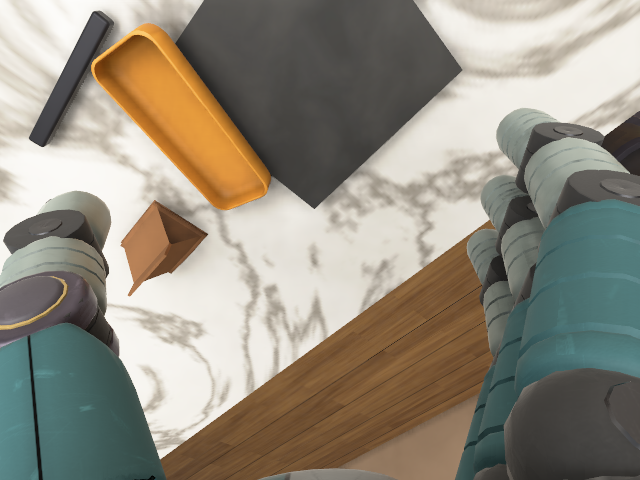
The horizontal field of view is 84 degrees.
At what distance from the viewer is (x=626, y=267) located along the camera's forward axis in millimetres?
74

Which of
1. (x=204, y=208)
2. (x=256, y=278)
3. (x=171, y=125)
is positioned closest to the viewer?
(x=171, y=125)

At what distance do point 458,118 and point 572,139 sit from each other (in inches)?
5.35

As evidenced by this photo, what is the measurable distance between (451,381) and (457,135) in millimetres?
2200

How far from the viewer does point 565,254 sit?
0.281ft

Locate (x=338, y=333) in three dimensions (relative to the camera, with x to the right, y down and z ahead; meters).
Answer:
(0.094, 0.474, 1.809)

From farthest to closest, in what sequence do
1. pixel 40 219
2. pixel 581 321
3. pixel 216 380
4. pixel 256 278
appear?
pixel 216 380
pixel 256 278
pixel 40 219
pixel 581 321

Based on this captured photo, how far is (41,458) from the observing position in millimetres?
77

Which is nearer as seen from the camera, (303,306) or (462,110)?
(462,110)

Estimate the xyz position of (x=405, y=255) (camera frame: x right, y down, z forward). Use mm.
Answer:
(80, 15, 335)

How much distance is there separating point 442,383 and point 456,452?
425 mm

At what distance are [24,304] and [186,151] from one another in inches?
6.48

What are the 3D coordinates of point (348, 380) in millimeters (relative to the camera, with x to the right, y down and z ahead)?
(164, 809, 2055)

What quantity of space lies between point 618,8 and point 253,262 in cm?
31.9

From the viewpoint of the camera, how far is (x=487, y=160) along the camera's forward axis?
0.284 metres

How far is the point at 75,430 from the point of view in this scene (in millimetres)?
83

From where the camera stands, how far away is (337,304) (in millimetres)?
366

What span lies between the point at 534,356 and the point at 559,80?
0.262 meters

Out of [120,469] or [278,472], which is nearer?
[120,469]

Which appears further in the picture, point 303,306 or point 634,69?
point 303,306

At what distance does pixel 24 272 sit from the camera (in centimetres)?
13.1

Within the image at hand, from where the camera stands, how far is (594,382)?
0.181 ft

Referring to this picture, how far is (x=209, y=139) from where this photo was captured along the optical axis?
246 mm
